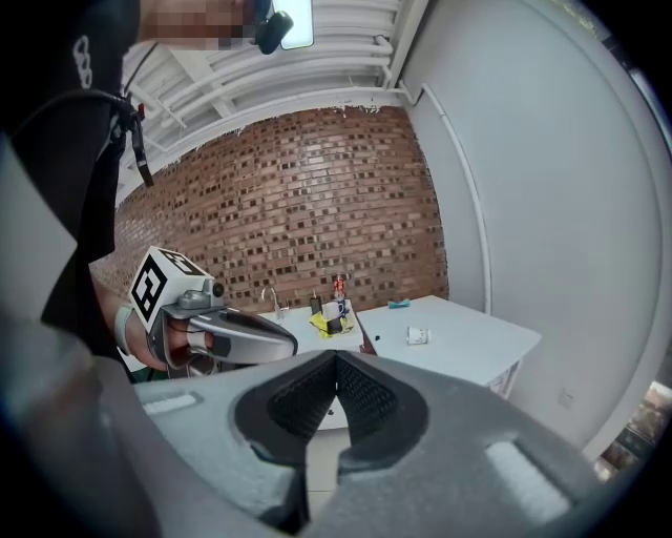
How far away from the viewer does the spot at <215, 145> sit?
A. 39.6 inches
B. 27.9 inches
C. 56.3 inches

A

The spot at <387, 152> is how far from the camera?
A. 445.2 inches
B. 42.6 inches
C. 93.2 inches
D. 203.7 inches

B

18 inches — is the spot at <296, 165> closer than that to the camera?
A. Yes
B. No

B

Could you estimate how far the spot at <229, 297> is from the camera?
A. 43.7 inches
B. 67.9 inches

A

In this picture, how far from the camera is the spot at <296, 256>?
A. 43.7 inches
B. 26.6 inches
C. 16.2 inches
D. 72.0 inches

A

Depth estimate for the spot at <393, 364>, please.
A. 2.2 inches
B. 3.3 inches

B

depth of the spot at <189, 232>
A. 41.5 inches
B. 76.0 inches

A

